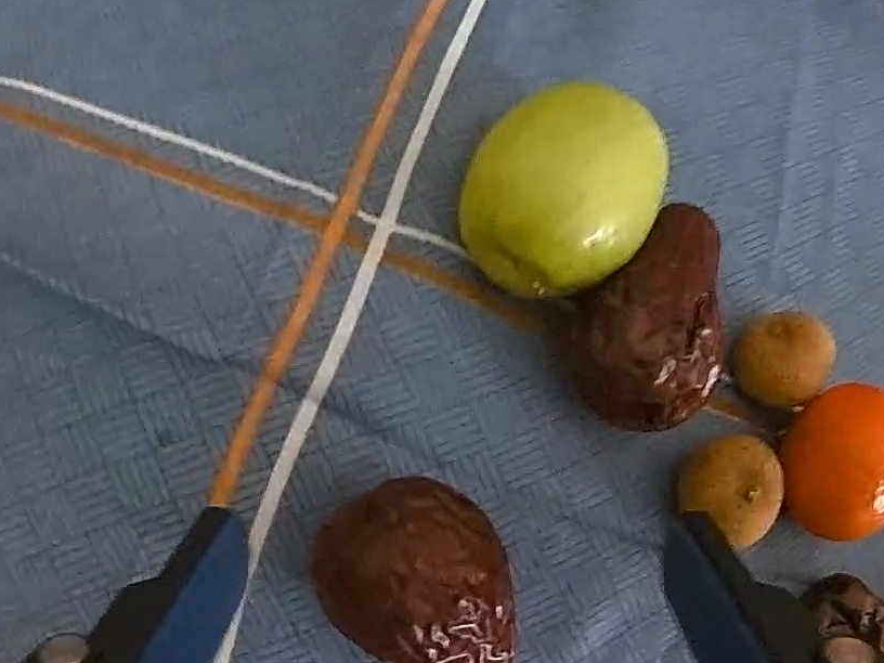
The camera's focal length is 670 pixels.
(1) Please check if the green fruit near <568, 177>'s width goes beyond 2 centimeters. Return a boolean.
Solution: true
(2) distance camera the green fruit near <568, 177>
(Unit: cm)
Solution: 12.3 centimeters
